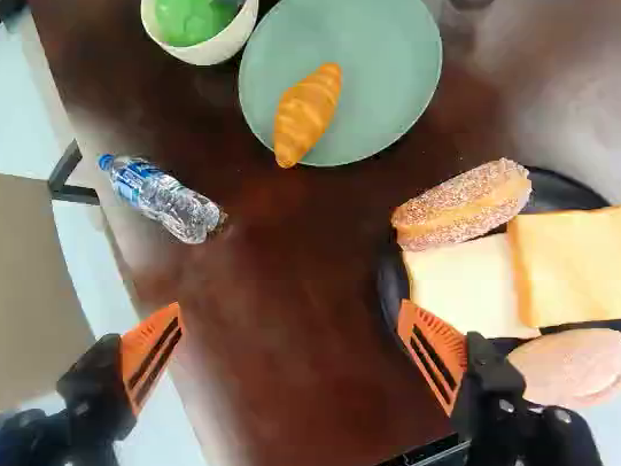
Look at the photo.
- Would you mind estimating how wide the golden croissant is?
1) 5.2 inches 2) 2.5 inches 3) 1.2 inches
- 2) 2.5 inches
- For the log: distance between the dark table and the white bowl?
1) 11.2 inches 2) 6.6 inches
- 1) 11.2 inches
- What length does the golden croissant have?
1) 10.6 inches 2) 5.2 inches
- 2) 5.2 inches
